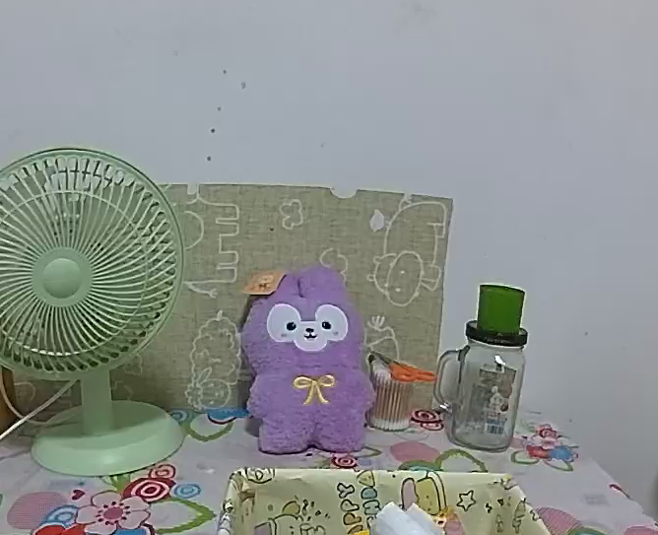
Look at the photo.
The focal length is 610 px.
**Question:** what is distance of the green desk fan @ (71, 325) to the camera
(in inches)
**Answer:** 19 in

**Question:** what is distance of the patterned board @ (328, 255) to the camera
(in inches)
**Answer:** 30 in

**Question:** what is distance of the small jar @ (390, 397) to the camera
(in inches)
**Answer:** 28 in

